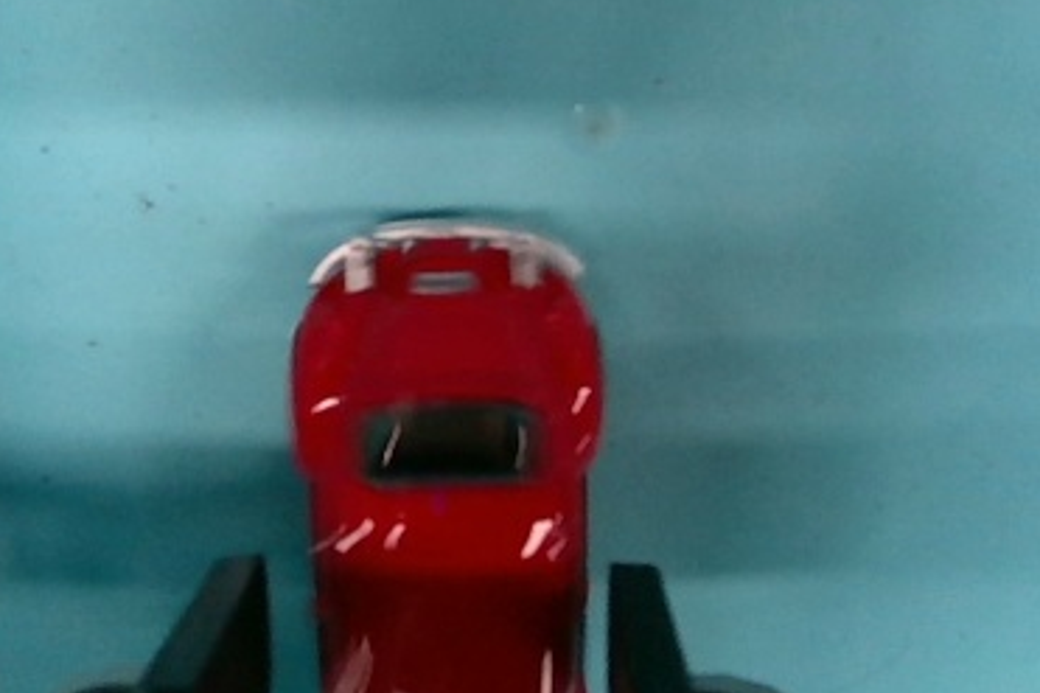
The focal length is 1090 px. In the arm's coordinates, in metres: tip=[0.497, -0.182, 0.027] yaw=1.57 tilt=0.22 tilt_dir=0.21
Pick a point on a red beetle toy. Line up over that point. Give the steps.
Red beetle toy: pixel (444, 506)
Going straight down, the gripper lands at: (443, 624)
Gap right in the picture ≈ 0.001 m
Gap up in the picture ≈ 0.028 m
Picture right, in the arm's axes = (cos(yaw), sin(yaw)) = (cos(1.57), sin(1.57)) = (0.001, 1.000)
Picture up, in the arm's axes = (-sin(yaw), cos(yaw)) = (-1.000, 0.001)
Move = gap right × picture right + gap up × picture up = 0.001 × (0.001, 1.000) + 0.028 × (-1.000, 0.001) = (-0.028, 0.001) m
Goal = tip + move = (0.497, -0.182) + (-0.028, 0.001) = (0.469, -0.181) m
Length of the move = √((-0.028)² + 0.001²) = 0.028 m
Already lined up (within 0.02 m)? 0.028 ≥ 0.02, so no
